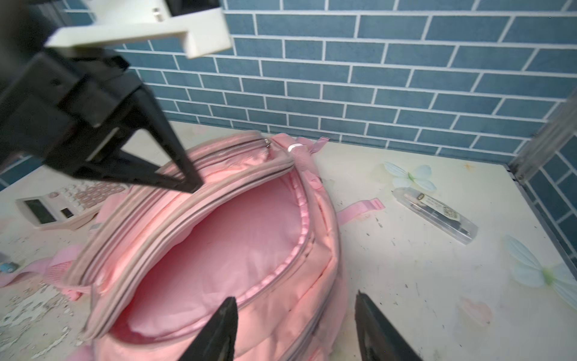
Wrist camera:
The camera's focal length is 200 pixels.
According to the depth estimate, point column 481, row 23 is 357 millimeters from the camera.
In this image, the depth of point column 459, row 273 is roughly 316 millimeters.
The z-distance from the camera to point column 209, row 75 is 557 millimeters.
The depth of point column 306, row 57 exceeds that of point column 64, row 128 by 365 millimeters.
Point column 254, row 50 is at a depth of 484 millimeters.
